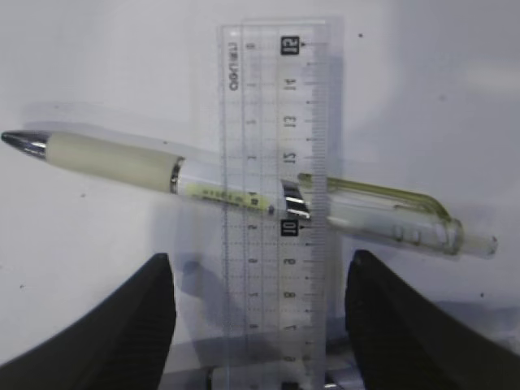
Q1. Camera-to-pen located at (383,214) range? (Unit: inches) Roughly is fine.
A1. Roughly 5 inches

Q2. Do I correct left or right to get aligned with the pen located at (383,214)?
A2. Right

